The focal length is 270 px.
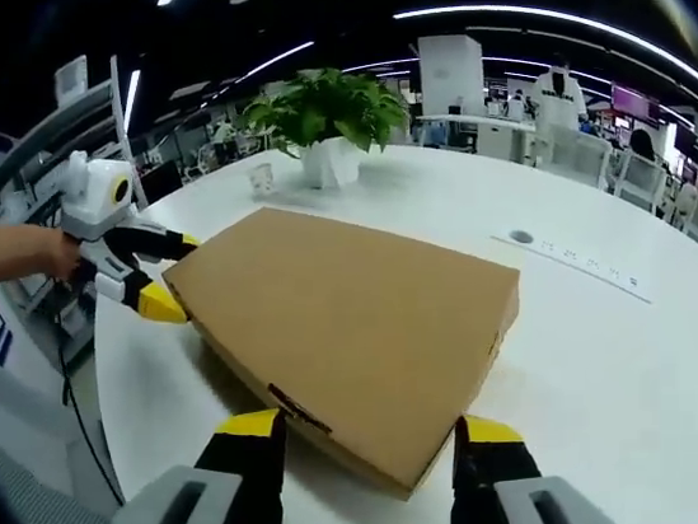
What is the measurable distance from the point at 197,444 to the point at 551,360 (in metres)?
0.33

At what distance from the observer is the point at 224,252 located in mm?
239

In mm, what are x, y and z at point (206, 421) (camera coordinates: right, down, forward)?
(-132, 139, 186)

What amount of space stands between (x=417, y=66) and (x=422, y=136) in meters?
2.29

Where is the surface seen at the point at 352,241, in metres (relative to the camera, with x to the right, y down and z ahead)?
(0.003, -0.016, 0.199)

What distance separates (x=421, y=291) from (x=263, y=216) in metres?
0.20

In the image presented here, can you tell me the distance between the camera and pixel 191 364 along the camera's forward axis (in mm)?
244

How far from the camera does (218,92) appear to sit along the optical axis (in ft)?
16.30

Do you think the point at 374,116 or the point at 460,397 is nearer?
the point at 460,397

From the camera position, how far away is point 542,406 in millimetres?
152

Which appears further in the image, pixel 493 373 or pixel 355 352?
pixel 493 373

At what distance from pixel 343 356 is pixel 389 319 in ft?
0.10

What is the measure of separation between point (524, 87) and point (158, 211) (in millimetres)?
6773

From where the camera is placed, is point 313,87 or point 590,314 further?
point 313,87

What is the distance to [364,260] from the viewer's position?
177 mm

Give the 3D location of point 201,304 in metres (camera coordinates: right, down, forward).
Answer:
(-0.112, 0.030, 0.180)

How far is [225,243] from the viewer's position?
25.4cm

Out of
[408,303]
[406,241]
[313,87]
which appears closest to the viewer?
[408,303]

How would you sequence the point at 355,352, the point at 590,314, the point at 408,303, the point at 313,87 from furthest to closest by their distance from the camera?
the point at 313,87 > the point at 590,314 > the point at 408,303 > the point at 355,352

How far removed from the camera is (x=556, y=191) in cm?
53.5

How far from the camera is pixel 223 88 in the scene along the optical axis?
16.294ft

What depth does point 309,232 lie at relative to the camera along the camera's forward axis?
224 mm

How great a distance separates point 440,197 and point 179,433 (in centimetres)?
56.7
